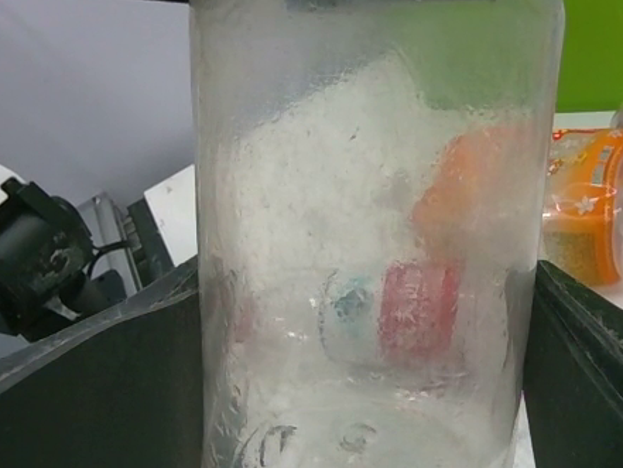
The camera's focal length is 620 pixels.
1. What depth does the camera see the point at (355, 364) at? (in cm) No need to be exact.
10cm
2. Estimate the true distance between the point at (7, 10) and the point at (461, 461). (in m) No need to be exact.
0.69m
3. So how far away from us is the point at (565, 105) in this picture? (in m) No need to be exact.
0.53m
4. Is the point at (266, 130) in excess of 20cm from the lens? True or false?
False
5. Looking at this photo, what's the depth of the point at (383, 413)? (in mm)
106mm
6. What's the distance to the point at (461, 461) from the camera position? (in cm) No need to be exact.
11cm
